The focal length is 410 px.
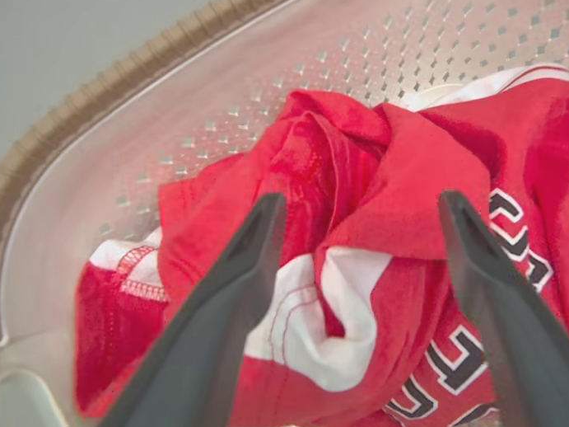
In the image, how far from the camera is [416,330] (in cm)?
14.6

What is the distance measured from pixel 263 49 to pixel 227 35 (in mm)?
20

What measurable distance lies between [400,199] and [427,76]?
0.12 meters

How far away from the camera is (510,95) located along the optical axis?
0.18 metres

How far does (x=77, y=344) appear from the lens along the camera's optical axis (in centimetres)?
18.3

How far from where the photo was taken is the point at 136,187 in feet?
0.66

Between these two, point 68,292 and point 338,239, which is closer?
point 338,239

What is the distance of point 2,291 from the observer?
162 mm

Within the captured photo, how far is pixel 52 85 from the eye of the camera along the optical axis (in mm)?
354

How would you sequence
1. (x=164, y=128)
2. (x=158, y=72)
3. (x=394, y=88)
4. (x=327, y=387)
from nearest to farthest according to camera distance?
(x=327, y=387)
(x=158, y=72)
(x=164, y=128)
(x=394, y=88)

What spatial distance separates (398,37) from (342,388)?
16.9 cm

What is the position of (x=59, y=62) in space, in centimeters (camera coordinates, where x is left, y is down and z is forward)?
(18.0, -12.4, 35.6)

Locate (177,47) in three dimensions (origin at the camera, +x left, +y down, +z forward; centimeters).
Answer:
(4.0, -6.3, 15.7)

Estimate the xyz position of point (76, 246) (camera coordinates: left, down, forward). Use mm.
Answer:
(85, 13, 191)

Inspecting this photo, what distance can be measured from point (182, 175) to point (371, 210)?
0.11m

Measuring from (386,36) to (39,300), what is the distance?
191 mm

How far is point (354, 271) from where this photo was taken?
14.2 centimetres

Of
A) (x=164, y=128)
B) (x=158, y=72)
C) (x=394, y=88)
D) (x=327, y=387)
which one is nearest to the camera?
(x=327, y=387)

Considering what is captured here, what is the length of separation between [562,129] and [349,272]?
0.13 meters

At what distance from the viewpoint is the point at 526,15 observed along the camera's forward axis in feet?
0.58

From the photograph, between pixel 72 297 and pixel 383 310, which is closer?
pixel 383 310

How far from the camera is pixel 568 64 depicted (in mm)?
178

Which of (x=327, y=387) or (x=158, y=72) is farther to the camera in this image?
(x=158, y=72)
